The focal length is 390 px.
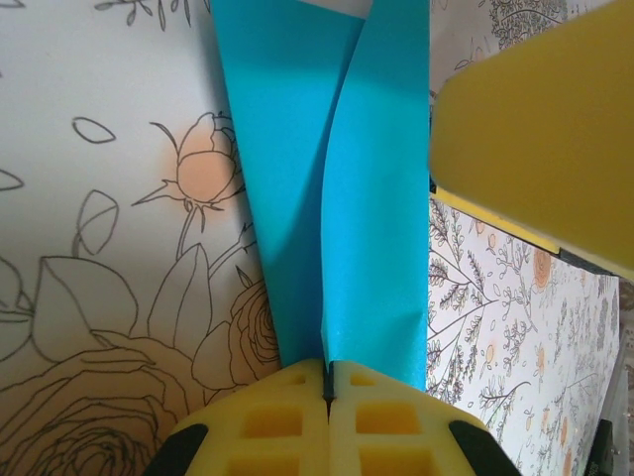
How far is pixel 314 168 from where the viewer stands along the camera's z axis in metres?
0.089

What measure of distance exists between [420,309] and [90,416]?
8.4cm

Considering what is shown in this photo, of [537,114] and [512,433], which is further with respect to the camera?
[512,433]

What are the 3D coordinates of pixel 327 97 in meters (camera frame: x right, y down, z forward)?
(0.002, -0.033, 0.091)

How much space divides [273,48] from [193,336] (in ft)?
0.202

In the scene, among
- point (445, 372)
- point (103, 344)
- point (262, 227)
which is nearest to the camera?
point (103, 344)

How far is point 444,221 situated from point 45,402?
131 mm

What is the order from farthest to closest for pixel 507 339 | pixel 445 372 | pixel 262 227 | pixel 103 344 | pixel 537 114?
pixel 507 339 > pixel 445 372 > pixel 262 227 > pixel 103 344 > pixel 537 114

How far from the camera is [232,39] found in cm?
7.6

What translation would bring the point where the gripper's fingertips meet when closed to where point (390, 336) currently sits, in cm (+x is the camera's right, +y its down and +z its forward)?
(1.8, -0.7, 1.3)

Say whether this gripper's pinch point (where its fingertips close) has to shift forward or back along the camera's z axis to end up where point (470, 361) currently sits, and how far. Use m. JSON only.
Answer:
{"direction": "forward", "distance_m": 0.077}

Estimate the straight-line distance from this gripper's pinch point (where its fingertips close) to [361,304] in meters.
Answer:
0.021

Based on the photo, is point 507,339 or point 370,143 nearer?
point 370,143

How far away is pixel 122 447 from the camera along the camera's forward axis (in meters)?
0.066

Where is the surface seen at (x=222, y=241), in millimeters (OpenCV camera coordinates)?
(-20, 1, 79)

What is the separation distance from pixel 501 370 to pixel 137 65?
209 mm

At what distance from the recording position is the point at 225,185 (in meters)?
0.079

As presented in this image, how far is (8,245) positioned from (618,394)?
2.283 ft

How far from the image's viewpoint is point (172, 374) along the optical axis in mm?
72

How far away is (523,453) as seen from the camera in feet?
0.761

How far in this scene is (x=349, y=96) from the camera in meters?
0.094

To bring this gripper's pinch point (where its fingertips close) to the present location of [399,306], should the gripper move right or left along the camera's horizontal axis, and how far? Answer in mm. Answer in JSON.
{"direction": "right", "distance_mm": 20}

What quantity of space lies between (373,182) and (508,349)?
157 mm

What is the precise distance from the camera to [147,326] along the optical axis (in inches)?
2.70

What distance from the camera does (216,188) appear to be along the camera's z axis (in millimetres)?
78

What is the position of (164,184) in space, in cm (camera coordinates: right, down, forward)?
(-2.8, -1.0, 7.0)

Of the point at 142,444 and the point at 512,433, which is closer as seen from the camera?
the point at 142,444
